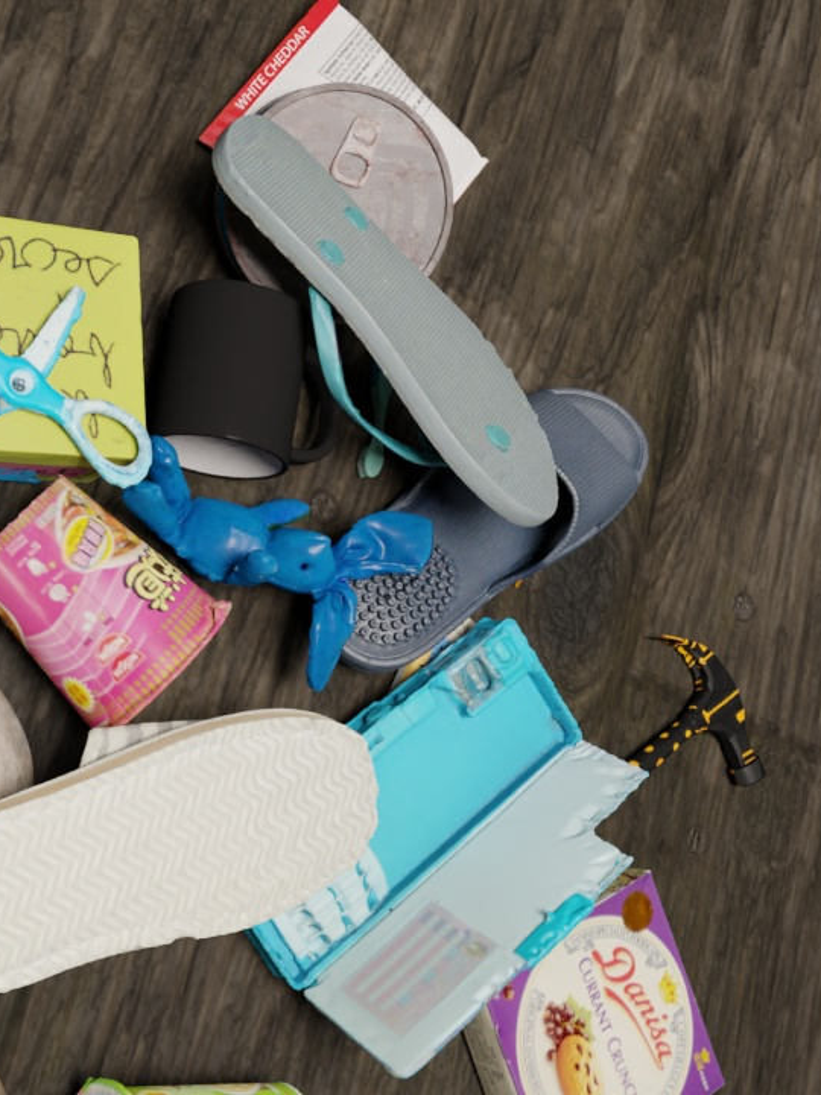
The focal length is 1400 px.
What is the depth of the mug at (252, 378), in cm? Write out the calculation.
Edges: (239, 280), (239, 478)
Real size ~ 10.9 cm
Size in pixels = 478 - 280 = 198 px
Distance from the camera = focal length * real size / size in pixels = 1400 * 10.9 / 198 = 77.1 cm
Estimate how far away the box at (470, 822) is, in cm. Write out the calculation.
Edges: (284, 981), (575, 719)
Real size ~ 21.6 cm
Size in pixels = sqrt((575 - 284)**2 + (981 - 719)**2) = 392 px
Distance from the camera = focal length * real size / size in pixels = 1400 * 21.6 / 392 = 77.1 cm
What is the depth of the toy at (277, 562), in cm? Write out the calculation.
Edges: (153, 436), (358, 604)
Real size ~ 14.2 cm
Size in pixels = sqrt((358 - 153)**2 + (604 - 436)**2) = 265 px
Distance from the camera = focal length * real size / size in pixels = 1400 * 14.2 / 265 = 75.0 cm
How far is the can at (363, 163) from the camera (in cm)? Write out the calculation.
Edges: (215, 196), (454, 196)
Real size ~ 13.6 cm
Size in pixels = 454 - 215 = 239 px
Distance from the camera = focal length * real size / size in pixels = 1400 * 13.6 / 239 = 79.7 cm
